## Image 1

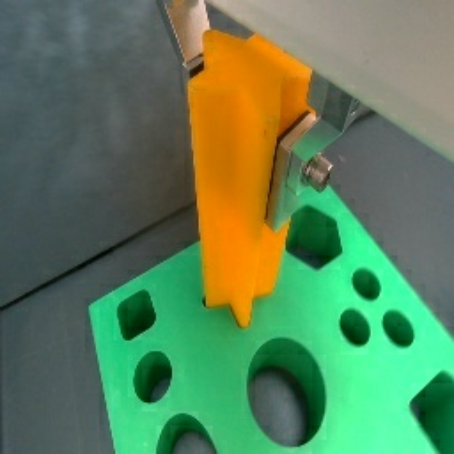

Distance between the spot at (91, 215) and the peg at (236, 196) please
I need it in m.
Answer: 0.192 m
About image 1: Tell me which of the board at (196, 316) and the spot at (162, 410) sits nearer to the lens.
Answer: the spot at (162, 410)
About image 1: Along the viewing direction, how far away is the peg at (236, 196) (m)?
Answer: 0.153 m
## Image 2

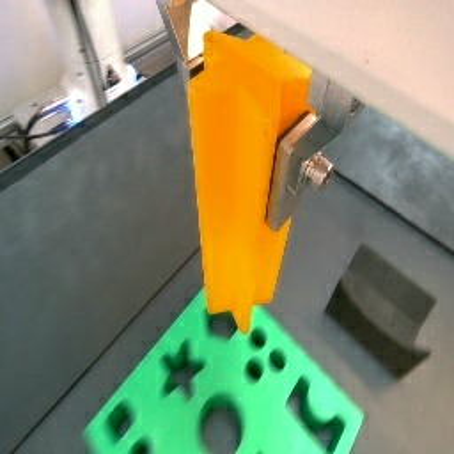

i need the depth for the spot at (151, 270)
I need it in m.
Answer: 0.438 m
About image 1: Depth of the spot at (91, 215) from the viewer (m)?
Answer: 0.282 m
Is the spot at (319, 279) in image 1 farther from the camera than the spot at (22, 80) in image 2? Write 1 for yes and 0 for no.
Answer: 0
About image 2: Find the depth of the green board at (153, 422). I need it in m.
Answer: 0.316 m
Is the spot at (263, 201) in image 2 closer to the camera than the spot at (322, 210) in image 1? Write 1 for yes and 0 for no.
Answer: 1
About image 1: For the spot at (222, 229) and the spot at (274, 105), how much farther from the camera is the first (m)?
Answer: 0.056 m
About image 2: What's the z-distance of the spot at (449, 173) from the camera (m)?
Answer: 0.480 m
